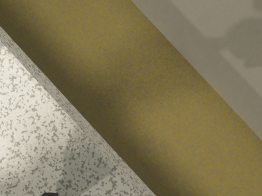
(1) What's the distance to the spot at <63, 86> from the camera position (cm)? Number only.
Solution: 88.8
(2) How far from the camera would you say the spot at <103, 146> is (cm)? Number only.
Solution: 16.3
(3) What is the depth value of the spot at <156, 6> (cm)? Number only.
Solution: 70.1
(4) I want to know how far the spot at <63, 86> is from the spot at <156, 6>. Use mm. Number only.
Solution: 419
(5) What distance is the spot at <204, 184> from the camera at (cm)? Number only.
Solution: 87.1
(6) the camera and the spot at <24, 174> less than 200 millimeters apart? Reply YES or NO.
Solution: YES
